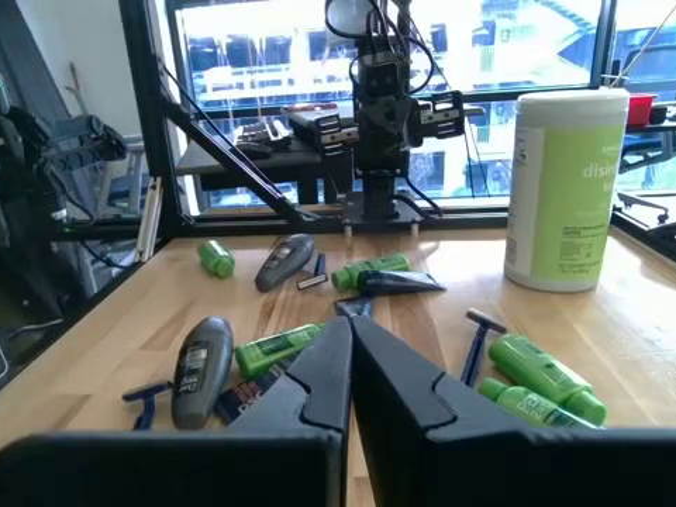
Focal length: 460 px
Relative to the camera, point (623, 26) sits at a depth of 311.9 centimeters.
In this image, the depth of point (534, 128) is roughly 48.2 centimeters.
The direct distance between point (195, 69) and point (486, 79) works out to 215.1 centimeters.
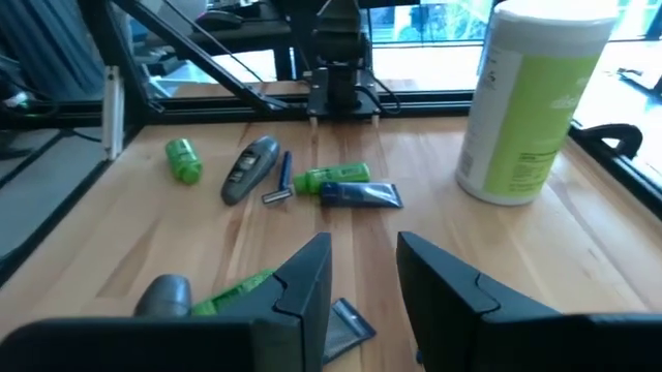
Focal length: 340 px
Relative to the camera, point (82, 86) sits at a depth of 239.7 centimeters.
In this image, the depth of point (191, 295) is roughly 32.1 centimeters.
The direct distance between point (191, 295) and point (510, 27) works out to 39.4 centimeters.
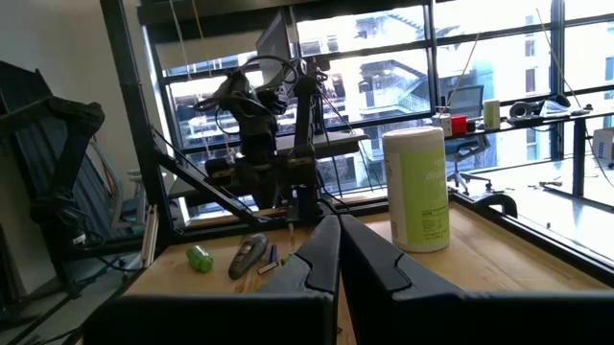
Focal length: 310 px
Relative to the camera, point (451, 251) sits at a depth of 53.5 centimeters.
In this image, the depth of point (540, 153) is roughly 361.0 centimeters.
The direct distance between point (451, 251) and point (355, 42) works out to 336.5 centimeters.
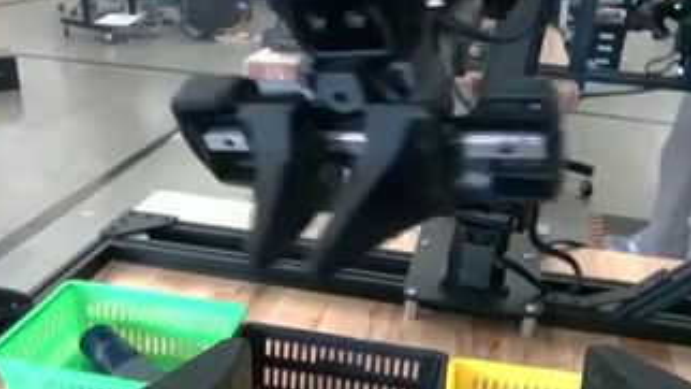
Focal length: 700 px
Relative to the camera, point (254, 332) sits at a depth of 52.1 centimeters.
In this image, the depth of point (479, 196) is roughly 31.3 centimeters.
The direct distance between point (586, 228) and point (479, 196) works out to 270.8 centimeters.
